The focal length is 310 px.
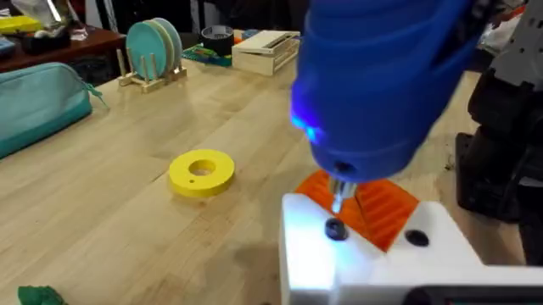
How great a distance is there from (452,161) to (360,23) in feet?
1.64

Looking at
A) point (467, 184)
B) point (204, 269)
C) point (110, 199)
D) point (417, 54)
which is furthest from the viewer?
point (467, 184)

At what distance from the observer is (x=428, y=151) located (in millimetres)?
511

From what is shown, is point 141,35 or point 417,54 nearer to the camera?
point 417,54

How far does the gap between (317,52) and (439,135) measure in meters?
0.56

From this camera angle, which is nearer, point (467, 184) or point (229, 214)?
point (229, 214)

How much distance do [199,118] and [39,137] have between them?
0.25 metres

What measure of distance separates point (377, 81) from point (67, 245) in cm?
37.4

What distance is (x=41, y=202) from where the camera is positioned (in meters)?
0.38

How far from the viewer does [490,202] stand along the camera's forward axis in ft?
1.31

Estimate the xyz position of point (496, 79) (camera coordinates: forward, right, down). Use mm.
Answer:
(360, 265, -89)

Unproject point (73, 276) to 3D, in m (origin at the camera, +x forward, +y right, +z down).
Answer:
(0.304, -0.193, 0.119)

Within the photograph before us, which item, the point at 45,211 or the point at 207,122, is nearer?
the point at 45,211

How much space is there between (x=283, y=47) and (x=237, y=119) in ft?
1.03

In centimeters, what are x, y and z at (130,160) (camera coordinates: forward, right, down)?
(45.6, -20.5, 0.7)

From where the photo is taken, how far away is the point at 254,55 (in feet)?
2.41

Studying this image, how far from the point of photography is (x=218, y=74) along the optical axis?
28.99 inches

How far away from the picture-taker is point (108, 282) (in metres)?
0.30

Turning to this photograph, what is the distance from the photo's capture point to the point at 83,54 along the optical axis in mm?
1177

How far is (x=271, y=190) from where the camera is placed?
1.371ft

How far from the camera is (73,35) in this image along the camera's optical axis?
1.27m

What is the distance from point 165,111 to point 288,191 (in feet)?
1.01

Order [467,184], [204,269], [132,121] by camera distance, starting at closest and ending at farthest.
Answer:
[204,269], [467,184], [132,121]
